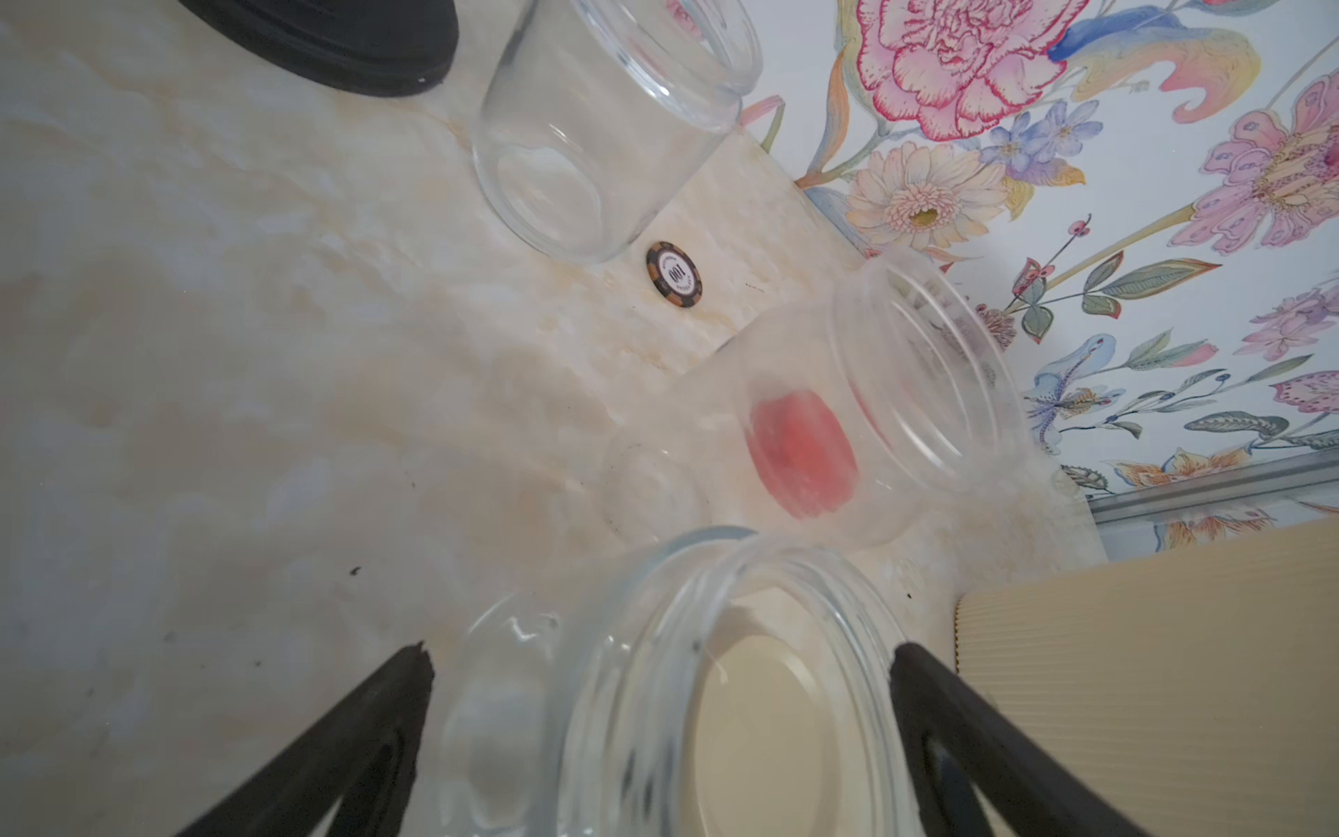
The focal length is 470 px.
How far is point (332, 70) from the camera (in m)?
0.175
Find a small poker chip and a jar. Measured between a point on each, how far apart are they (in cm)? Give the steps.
Small poker chip: at (671, 268), depth ≈ 27.1 cm
Jar: at (621, 85), depth ≈ 15.1 cm
Difference across the image ≈ 2.9 cm
Depth difference = 27.1 − 15.1 = 12.0 cm
Distance = √(difference across the image² + depth difference²) = √(2.9² + 12.0²) = 12.3 cm
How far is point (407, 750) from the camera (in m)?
0.087
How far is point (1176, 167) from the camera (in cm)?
38.5
